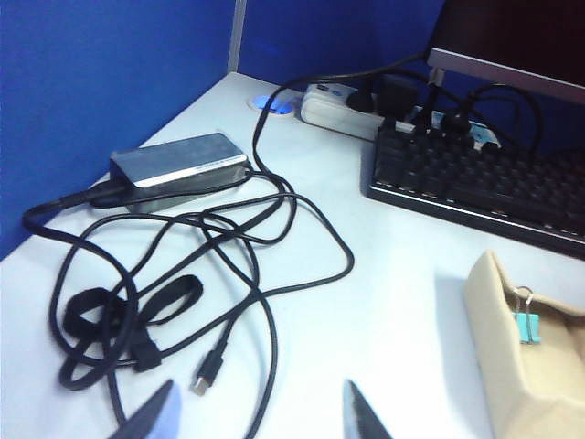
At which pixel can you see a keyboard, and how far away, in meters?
(484, 187), 0.421 meters

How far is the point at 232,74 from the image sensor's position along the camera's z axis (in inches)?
24.95

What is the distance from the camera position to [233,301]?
28.0 centimetres

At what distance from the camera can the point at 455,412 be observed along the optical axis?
0.251 meters

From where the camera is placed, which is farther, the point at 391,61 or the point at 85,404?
the point at 391,61

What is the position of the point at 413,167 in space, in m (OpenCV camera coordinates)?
(0.117, -0.054, 0.428)

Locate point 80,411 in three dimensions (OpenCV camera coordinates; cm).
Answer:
(-10.7, 9.3, 20.4)

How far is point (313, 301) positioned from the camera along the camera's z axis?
0.296 meters

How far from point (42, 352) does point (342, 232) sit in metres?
0.236

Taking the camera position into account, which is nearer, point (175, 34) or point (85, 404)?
point (85, 404)

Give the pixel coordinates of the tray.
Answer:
(525,357)

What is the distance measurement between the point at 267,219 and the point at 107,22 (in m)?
0.191

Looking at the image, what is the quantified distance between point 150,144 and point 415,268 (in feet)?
0.928

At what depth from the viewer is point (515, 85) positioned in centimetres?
40.0

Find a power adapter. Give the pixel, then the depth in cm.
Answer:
(178,164), 34.2 cm

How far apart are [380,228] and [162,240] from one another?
7.64 inches

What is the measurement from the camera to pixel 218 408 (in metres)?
0.220

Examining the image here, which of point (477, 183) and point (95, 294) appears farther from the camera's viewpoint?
point (477, 183)

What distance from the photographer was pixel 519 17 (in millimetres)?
366

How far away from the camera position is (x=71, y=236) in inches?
9.63
